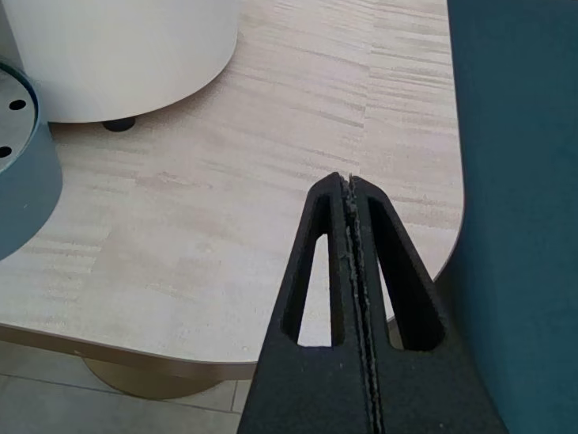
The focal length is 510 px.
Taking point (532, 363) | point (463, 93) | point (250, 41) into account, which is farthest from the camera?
point (463, 93)

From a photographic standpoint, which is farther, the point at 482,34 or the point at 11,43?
the point at 482,34

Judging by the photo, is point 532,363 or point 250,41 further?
point 532,363

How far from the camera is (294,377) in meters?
0.075

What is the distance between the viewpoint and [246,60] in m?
0.391

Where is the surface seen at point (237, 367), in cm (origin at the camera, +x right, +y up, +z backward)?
(-2.4, -7.0, -23.8)

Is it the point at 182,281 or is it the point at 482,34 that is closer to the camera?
the point at 182,281

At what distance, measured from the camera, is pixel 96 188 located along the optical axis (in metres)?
0.297

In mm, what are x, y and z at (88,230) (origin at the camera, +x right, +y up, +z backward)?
(-109, -8, -278)

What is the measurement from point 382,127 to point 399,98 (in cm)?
3.9

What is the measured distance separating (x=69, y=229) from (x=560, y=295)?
1.954 ft

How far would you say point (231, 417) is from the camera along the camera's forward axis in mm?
960

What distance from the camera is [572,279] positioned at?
25.87 inches

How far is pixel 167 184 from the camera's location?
0.304m

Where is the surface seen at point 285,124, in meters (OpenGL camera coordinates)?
(-0.002, 0.063, -0.348)

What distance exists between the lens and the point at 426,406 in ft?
0.226

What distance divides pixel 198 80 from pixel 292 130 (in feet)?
0.230

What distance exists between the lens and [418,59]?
16.34 inches

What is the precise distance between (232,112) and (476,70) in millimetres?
733

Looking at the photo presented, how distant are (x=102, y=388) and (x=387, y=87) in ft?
2.754

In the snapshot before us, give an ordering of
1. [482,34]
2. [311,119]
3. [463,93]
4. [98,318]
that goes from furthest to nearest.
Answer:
[482,34] → [463,93] → [311,119] → [98,318]

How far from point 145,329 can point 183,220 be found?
0.226ft

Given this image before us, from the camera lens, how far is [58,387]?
966mm
